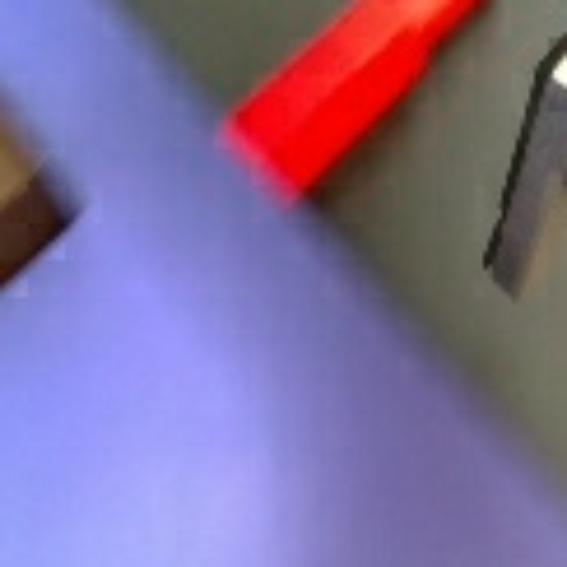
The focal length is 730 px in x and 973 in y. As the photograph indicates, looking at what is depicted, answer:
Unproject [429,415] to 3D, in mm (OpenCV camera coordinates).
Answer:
(19, 13, 94)

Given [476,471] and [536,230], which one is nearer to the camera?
[476,471]

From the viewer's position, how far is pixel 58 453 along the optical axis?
0.093m

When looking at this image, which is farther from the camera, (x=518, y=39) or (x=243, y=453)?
(x=518, y=39)

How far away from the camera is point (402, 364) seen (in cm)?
9.8

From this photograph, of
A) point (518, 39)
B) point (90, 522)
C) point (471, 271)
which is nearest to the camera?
point (90, 522)

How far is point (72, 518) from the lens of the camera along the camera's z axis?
0.295ft

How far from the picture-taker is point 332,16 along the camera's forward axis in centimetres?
20.2

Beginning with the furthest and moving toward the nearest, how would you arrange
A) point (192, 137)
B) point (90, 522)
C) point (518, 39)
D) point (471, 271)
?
point (518, 39), point (471, 271), point (192, 137), point (90, 522)

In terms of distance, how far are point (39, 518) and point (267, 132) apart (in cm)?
8.7

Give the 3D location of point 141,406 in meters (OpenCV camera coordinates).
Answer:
(-0.018, 0.012, 0.096)

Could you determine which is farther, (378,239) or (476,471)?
(378,239)

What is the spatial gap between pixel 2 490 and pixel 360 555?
0.144 feet

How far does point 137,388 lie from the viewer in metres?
0.097

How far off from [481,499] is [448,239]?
0.285 feet

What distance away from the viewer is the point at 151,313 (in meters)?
0.101

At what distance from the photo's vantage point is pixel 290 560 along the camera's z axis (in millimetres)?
87

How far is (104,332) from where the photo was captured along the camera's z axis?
3.95 inches

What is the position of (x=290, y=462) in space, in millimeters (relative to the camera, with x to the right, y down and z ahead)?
(1, 17, 92)

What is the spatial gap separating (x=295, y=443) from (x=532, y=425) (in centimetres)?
7.7

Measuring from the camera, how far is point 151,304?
0.334ft

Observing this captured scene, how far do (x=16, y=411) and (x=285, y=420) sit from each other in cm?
3.5

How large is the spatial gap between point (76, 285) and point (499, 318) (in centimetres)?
9.7
